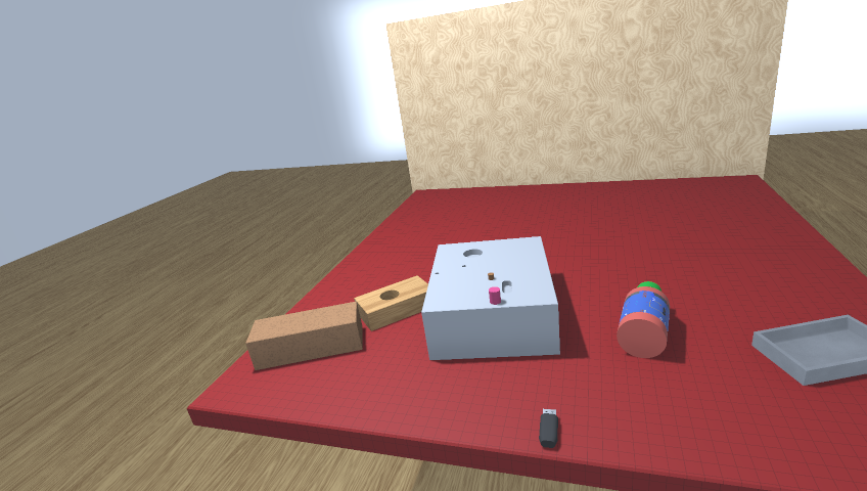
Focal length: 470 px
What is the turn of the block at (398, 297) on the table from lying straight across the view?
28 deg
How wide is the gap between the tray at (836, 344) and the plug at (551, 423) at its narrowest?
0.242 m
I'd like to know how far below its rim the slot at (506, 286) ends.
0.007 m
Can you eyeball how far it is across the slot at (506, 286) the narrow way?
0.012 m
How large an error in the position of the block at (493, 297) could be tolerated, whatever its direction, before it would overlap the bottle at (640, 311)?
0.063 m
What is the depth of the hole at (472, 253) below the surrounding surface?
0.009 m
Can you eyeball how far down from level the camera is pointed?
23 deg
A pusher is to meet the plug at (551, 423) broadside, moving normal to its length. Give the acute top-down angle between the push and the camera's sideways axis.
18 deg
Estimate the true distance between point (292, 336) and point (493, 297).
0.261 m
